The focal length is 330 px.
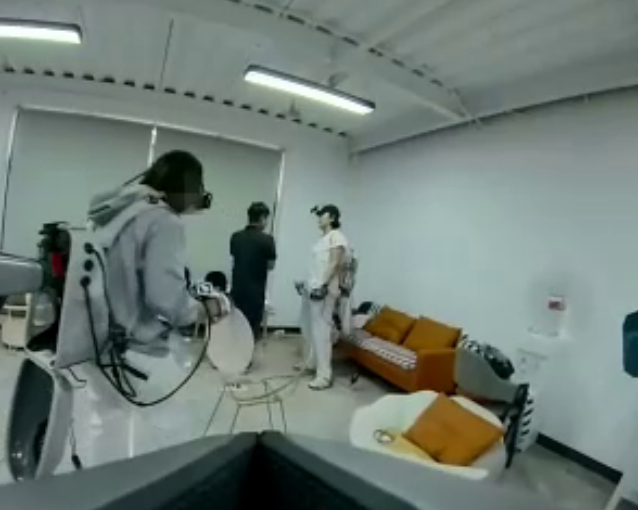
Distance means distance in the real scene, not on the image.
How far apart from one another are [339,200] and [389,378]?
2.705 metres

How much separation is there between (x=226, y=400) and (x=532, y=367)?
7.710 ft

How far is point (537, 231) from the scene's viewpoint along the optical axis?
2604 mm

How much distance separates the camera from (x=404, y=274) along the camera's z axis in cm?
388.3

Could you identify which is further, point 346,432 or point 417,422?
point 346,432

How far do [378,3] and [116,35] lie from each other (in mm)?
2166

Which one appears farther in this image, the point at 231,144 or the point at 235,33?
the point at 231,144

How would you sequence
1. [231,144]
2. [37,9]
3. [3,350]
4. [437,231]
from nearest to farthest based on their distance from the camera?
[37,9]
[3,350]
[437,231]
[231,144]

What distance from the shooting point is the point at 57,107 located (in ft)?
9.731

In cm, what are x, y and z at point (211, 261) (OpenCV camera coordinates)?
(-140.2, 8.1, 414.7)

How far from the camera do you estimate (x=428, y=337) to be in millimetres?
3235

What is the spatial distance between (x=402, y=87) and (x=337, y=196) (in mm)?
2241

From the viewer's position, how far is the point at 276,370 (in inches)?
124.73

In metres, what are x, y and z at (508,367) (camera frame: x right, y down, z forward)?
(1.248, 0.709, 1.979)

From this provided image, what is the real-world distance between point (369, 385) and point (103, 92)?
14.539 ft

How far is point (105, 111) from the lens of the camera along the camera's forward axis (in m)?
3.258

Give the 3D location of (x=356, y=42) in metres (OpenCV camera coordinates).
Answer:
(0.346, -1.679, 2.396)

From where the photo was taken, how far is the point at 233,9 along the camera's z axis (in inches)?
75.80

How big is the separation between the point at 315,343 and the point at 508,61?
2911mm

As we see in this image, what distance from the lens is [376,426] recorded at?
1.961m

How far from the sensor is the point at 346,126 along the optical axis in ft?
14.348

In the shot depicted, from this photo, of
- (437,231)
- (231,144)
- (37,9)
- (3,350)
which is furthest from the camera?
(231,144)

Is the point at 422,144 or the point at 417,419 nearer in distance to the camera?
the point at 417,419
